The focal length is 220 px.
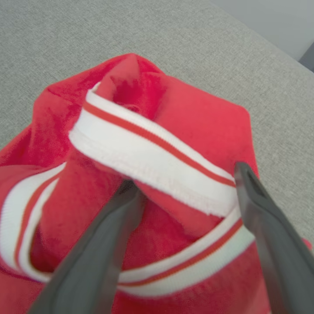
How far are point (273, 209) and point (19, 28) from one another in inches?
11.13

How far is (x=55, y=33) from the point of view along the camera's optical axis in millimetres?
228

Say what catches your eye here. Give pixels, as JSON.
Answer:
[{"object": "white striped band", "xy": [151, 152]}]

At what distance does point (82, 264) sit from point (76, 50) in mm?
213

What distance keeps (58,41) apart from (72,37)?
0.047ft

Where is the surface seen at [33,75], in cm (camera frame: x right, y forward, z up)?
(-11.1, 21.1, 7.4)

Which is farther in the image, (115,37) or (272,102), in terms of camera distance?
(115,37)

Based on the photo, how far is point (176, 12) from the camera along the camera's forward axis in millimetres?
249

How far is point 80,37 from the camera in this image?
22.6 centimetres

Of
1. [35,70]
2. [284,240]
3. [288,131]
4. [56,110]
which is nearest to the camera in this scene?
[284,240]

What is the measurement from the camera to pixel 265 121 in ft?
0.633

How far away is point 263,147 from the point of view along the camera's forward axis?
0.601ft

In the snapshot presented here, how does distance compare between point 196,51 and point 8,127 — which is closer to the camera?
point 8,127

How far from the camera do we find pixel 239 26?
246mm

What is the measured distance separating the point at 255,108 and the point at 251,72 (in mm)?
48

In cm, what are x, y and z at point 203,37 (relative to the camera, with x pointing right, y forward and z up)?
(5.2, 23.4, 13.6)

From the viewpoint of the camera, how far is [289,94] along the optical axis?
0.208m

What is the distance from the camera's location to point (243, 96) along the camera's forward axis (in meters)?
0.203
